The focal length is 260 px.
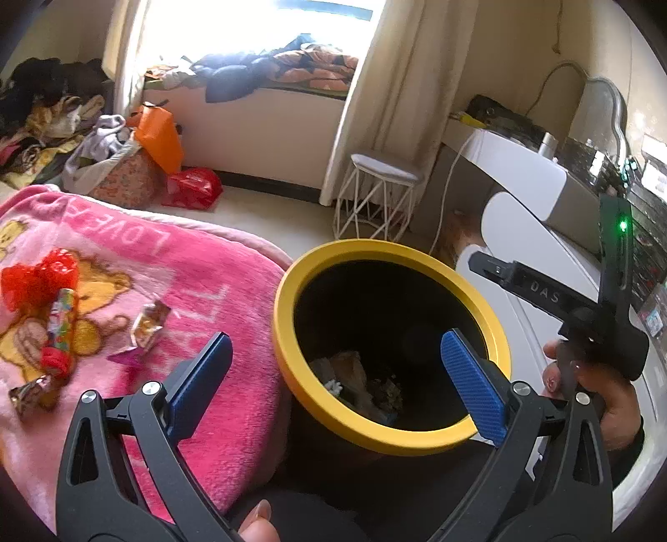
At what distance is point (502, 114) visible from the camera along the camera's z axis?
2.808 feet

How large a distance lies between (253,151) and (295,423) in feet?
4.777

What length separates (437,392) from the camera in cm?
30.9

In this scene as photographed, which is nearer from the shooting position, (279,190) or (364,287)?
(364,287)

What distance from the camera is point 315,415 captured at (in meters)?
0.162

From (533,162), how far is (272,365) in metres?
0.718

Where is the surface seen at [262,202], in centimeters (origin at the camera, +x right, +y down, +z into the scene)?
(-41.3, -36.0, 141.1)

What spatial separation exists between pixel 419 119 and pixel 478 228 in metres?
0.606

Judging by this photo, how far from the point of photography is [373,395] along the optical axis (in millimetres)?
380

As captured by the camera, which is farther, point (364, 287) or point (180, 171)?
point (180, 171)

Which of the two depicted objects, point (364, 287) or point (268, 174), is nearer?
point (364, 287)

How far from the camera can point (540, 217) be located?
447 millimetres

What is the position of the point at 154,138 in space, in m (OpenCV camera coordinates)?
(-0.937, -0.664, 0.975)

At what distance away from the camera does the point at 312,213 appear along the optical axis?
56.11 inches

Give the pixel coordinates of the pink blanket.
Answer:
[234, 334]

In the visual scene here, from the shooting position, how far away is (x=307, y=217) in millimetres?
1381

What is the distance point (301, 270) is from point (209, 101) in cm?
144.0

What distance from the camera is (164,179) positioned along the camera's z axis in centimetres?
120.9

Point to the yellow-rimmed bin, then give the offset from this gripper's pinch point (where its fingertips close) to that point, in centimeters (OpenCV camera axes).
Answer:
(288, 346), offset (-3.6, 3.0, 6.4)
